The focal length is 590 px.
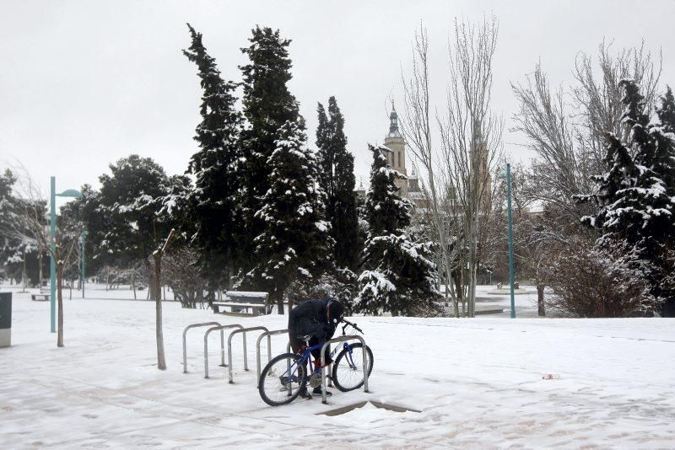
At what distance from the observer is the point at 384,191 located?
27875 millimetres

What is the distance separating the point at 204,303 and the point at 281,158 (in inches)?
1031

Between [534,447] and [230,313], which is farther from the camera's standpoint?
[230,313]

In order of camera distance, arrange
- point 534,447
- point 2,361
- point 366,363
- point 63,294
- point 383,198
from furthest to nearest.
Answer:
point 63,294 → point 383,198 → point 2,361 → point 366,363 → point 534,447

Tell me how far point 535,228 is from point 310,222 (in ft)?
46.0

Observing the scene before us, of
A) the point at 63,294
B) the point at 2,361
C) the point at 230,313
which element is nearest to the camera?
the point at 2,361

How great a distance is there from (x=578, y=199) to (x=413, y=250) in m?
7.32

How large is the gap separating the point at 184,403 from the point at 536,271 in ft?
67.6

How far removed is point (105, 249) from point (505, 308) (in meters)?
33.0

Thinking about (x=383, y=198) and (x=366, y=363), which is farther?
(x=383, y=198)

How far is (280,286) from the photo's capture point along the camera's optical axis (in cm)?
2658

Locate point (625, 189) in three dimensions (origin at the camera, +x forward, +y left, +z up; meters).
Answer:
(22.05, -10.83, 1.35)

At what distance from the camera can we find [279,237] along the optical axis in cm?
2623

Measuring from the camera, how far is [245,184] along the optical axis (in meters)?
27.8

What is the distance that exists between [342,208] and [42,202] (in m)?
15.6

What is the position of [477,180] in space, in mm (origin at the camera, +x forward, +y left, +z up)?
(22000, -5236, 1661)

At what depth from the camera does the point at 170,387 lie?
912 centimetres

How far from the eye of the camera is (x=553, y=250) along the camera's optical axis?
2434cm

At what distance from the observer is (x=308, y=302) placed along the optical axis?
312 inches

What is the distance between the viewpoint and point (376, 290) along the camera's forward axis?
26453 mm

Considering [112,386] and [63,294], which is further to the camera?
[63,294]

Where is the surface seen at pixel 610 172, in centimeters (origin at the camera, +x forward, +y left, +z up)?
(2294, -1067, 206)

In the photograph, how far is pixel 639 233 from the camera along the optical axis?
21609 mm
